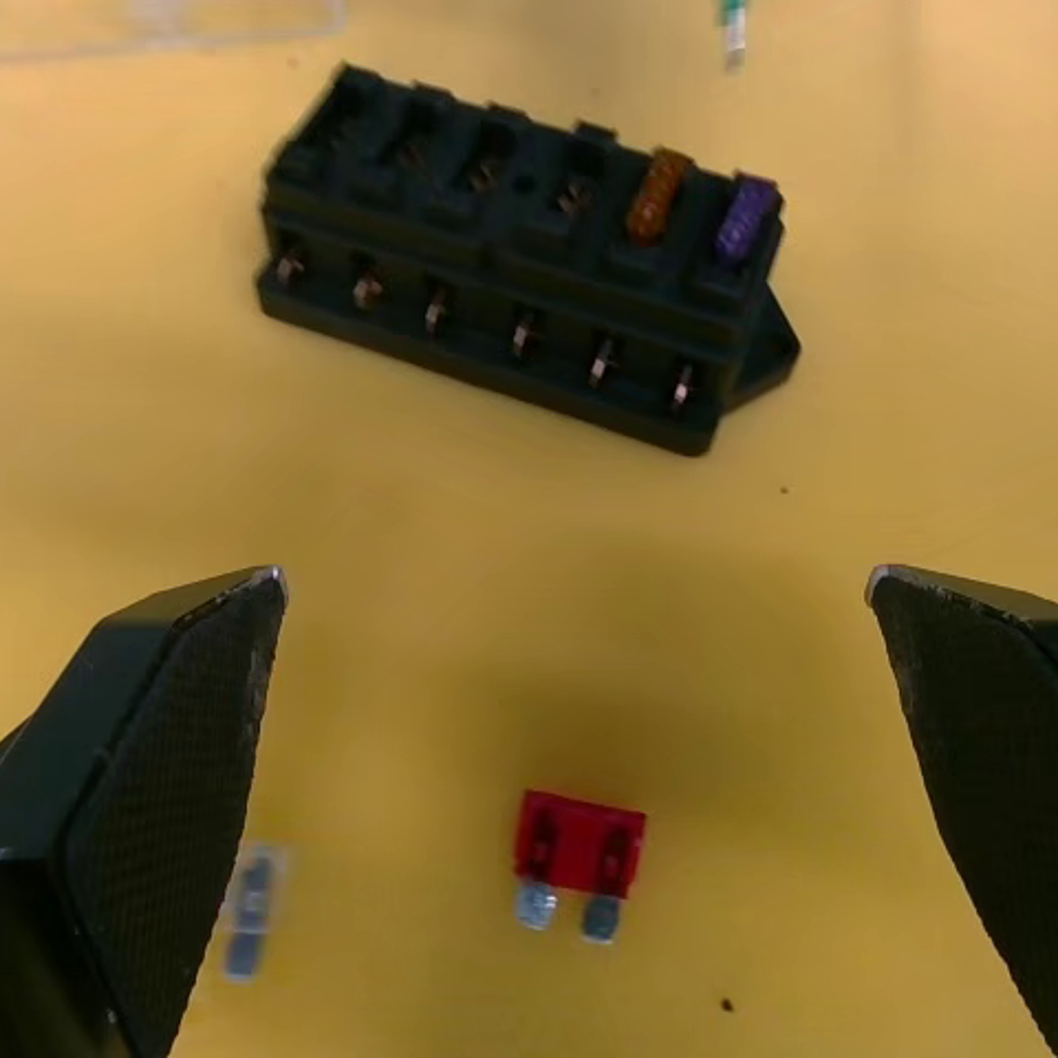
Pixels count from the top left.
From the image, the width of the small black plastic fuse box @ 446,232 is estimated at 4.9 cm.
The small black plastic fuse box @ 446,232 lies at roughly 15.0 cm from the camera.
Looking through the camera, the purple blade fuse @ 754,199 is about 14.4 cm away.
